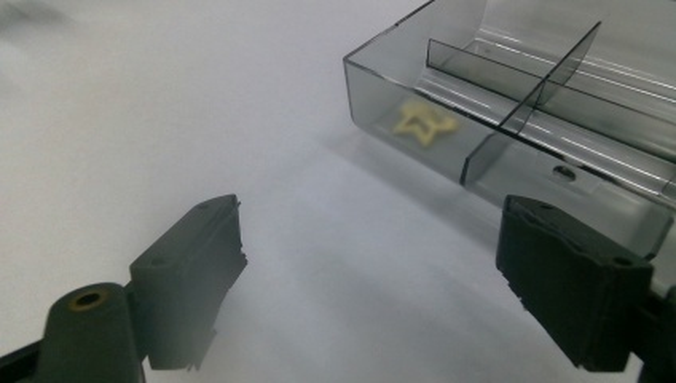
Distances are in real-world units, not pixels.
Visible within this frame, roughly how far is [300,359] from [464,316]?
5.7 cm

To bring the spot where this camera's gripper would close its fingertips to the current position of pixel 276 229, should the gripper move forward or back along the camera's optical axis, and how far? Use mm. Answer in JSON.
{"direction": "forward", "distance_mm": 35}

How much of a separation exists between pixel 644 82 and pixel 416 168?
0.126 meters

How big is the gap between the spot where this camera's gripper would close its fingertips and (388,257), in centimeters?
2.9

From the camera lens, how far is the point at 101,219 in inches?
6.36

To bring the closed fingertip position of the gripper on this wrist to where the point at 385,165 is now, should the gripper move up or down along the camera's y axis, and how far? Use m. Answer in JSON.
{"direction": "up", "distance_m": 0.021}

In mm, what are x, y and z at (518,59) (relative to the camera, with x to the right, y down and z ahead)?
(103, -75, 195)

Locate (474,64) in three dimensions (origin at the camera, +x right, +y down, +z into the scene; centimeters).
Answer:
(6.7, -6.3, 16.9)

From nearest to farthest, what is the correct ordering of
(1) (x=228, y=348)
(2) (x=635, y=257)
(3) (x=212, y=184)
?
(2) (x=635, y=257) → (1) (x=228, y=348) → (3) (x=212, y=184)

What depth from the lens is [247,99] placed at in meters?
0.205

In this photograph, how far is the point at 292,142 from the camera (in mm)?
178

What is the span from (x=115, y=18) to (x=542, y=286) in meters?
0.369

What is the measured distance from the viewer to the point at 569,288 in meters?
0.069

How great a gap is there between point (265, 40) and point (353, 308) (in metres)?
0.201

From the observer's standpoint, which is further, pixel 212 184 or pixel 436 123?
pixel 212 184

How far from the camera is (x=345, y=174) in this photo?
0.161 metres

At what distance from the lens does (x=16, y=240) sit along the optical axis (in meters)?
0.159

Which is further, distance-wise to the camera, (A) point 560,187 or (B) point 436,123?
(B) point 436,123

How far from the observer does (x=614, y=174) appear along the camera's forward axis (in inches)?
5.51

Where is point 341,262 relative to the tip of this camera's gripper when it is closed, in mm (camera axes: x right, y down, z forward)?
(-7, 19, 22)

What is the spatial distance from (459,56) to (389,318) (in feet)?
0.425

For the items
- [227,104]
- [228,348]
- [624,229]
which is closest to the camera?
[624,229]

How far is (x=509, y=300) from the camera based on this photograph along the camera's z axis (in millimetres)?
118

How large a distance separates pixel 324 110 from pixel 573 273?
147 millimetres

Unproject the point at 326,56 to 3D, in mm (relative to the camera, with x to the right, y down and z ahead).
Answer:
(-7, -88, 223)

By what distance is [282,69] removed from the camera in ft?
0.724

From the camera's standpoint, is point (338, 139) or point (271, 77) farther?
point (271, 77)
